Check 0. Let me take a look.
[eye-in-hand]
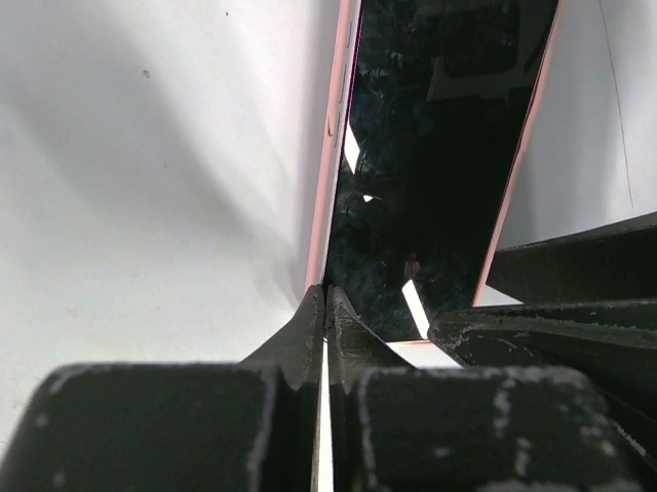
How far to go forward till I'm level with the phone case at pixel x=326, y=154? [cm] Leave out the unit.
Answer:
3.4
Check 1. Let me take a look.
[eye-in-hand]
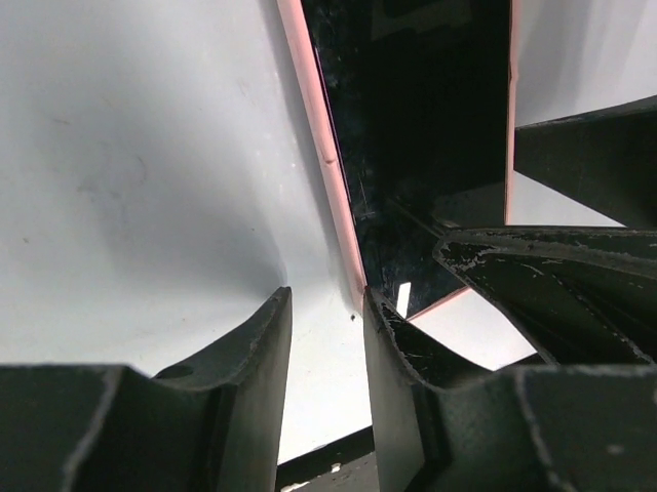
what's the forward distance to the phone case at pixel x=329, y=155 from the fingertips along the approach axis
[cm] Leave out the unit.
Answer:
2.2
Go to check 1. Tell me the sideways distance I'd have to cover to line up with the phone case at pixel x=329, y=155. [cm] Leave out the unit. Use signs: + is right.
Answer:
0.1
